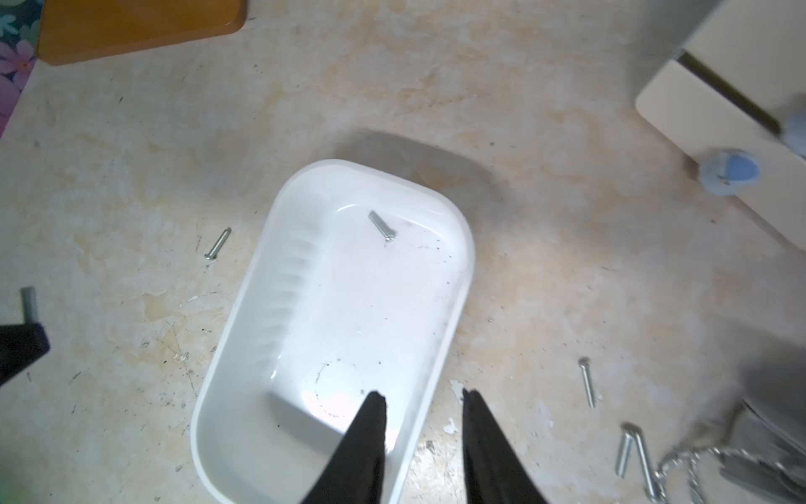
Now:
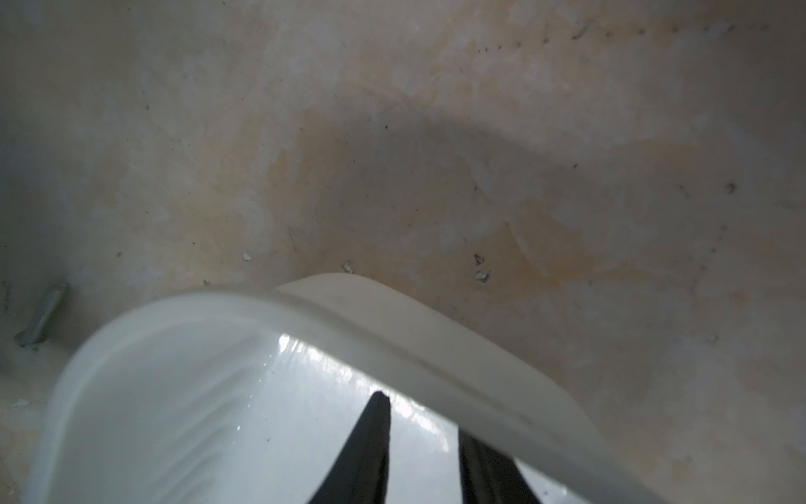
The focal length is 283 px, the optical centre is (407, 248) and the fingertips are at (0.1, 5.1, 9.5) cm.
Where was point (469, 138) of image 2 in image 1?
[398, 142]
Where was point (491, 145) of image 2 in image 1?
[406, 143]
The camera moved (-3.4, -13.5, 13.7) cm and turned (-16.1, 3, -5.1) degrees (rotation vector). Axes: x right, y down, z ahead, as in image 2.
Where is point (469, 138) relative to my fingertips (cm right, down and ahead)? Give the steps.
Match in image 1: (398, 142)
Lens distortion: small, but non-square pixels can throw off triangulation
Depth ≈ 10.5 cm
Right of the camera ≈ 2.3 cm
Down from the camera ≈ -3.8 cm
From the fingertips = (right, down, depth) - fingertips = (2.3, -3.8, 10.5) - (0.1, 5.1, 9.5) = (2.2, -8.9, 1.0) cm
If I closed now, would that point be between the fingertips? no
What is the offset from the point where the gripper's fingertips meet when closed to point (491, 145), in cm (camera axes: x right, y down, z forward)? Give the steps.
Match in image 1: (406, 143)
Lens distortion: small, but non-square pixels can throw off triangulation
Depth ≈ 10.5 cm
Right of the camera ≈ 3.1 cm
Down from the camera ≈ -3.6 cm
From the fingertips = (right, down, depth) - fingertips = (3.1, -3.6, 10.5) - (0.1, 5.1, 9.5) = (3.0, -8.7, 1.0) cm
If I closed now, would that point be between the fingertips? no
